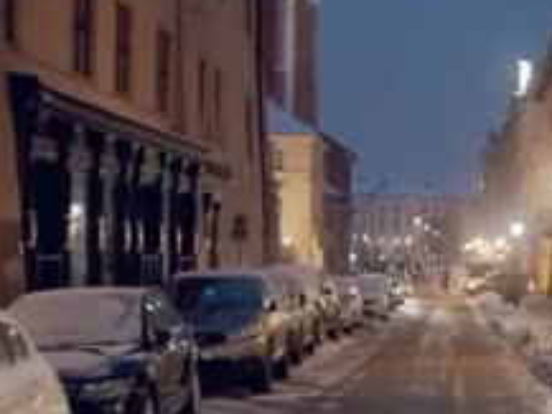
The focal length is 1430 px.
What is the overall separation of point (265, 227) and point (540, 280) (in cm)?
2728

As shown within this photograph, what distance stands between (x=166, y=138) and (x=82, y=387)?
59.0 feet

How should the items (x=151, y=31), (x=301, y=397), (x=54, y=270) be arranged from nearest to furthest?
(x=301, y=397) < (x=54, y=270) < (x=151, y=31)

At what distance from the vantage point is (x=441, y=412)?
1669 centimetres

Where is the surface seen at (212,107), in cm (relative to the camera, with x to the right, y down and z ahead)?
(-158, -250, 3681)

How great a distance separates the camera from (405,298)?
7426cm

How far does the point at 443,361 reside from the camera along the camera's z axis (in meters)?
25.7

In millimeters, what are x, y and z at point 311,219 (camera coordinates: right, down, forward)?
(1708, 609, 68463)

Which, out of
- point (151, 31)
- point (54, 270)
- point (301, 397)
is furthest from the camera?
point (151, 31)

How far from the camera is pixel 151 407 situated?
1289 centimetres

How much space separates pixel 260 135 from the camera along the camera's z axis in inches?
1745

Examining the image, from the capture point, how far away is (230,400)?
1863 cm

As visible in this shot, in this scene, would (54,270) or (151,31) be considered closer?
(54,270)

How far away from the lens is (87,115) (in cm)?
2409

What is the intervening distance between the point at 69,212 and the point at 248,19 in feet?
62.5

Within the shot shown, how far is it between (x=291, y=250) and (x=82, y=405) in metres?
53.4

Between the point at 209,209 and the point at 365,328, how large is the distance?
23.8 ft

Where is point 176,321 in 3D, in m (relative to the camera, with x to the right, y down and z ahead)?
(-1.04, 1.21, 15.26)

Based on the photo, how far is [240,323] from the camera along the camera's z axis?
19794mm

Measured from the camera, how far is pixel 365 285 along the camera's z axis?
4760 cm

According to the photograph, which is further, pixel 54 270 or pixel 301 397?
pixel 54 270

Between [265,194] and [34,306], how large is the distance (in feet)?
101

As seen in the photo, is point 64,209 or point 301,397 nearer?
point 301,397
